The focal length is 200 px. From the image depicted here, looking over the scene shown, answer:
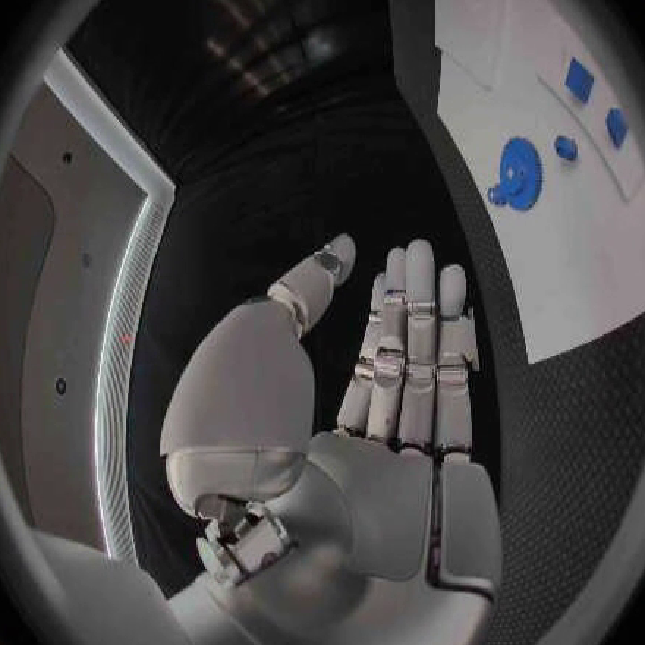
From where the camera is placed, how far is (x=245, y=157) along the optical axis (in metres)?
1.105

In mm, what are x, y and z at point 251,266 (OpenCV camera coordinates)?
(-317, -201, 847)

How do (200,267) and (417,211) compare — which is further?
(200,267)

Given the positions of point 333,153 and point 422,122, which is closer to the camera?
point 422,122

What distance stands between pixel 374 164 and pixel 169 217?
1.654 meters

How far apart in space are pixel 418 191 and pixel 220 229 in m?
0.997

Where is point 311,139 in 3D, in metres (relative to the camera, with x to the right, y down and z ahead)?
(-0.066, -0.814, 0.938)

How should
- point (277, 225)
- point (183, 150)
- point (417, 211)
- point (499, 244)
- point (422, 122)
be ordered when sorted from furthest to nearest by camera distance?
point (183, 150) → point (277, 225) → point (417, 211) → point (422, 122) → point (499, 244)

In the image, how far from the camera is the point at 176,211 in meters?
1.294

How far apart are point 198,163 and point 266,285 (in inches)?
52.14

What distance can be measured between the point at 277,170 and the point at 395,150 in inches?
24.10

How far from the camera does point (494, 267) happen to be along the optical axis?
0.213m

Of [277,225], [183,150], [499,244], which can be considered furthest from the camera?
[183,150]

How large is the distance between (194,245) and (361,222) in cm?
100.4

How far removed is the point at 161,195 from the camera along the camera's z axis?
134.2cm

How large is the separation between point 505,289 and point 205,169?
6.153 ft

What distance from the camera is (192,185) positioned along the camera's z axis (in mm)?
1300

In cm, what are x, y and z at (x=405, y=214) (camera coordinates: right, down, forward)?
(30.3, -31.8, 65.7)

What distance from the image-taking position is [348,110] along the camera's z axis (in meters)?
0.917

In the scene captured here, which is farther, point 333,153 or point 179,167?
point 179,167

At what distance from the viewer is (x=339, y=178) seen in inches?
31.79

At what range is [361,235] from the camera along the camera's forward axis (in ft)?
2.314

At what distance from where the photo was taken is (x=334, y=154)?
0.855 m
